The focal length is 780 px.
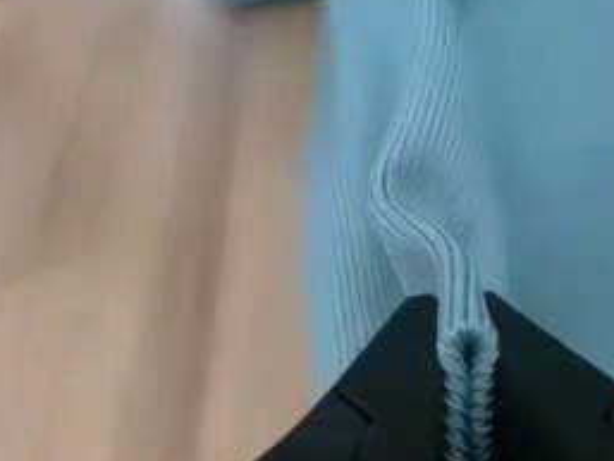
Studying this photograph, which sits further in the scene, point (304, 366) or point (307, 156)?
point (307, 156)

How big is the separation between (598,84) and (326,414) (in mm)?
120

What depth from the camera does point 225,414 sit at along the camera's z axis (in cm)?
17.5

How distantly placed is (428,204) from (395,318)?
35mm

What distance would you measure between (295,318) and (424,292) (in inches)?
2.68

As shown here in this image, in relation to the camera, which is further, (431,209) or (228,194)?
(228,194)

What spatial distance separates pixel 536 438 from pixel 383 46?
0.335 feet

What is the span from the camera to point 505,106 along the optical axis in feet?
0.56

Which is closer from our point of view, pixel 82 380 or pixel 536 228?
pixel 536 228

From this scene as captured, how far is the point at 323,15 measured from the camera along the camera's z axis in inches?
9.27

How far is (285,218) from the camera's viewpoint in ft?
0.65

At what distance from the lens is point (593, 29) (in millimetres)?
170

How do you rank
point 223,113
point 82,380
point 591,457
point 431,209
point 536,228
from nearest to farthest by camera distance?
point 591,457 → point 431,209 → point 536,228 → point 82,380 → point 223,113

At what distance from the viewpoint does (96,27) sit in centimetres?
30.9

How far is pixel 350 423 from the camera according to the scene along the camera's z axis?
0.07 meters

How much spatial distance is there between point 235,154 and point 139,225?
0.04 m

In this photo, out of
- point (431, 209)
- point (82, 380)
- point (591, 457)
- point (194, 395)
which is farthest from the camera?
point (82, 380)

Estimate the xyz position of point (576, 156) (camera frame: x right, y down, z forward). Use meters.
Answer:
(0.056, -0.015, 0.155)

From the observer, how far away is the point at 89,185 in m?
0.25

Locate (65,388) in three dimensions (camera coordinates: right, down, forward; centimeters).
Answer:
(-6.2, 4.0, 20.7)

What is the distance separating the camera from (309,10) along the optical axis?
241 mm

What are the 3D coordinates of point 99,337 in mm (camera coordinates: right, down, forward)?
(-54, 28, 211)

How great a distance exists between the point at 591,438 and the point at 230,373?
0.409 ft
